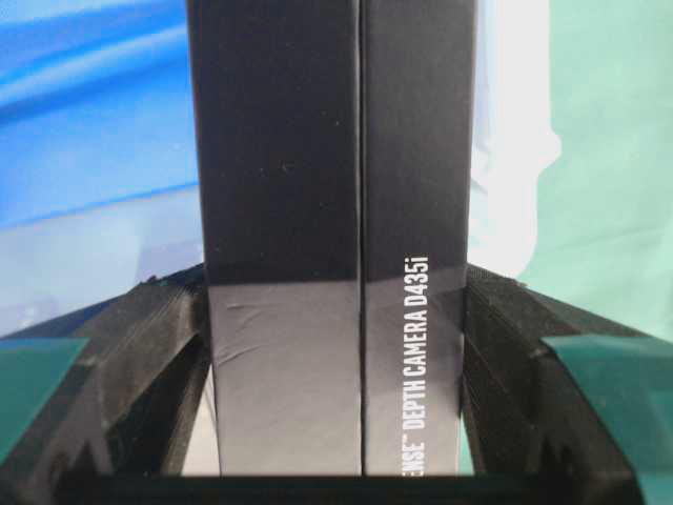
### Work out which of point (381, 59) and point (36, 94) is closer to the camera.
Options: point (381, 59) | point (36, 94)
point (381, 59)

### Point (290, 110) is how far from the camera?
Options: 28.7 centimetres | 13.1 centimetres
13.1 centimetres

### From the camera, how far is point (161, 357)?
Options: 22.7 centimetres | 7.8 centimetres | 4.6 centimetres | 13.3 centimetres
13.3 centimetres

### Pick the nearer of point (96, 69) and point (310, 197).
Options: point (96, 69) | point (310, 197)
point (310, 197)

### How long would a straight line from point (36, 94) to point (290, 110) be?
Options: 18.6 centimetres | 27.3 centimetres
27.3 centimetres

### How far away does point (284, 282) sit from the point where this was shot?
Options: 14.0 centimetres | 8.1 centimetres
14.0 centimetres

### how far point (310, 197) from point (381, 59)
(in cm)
3.0 centimetres

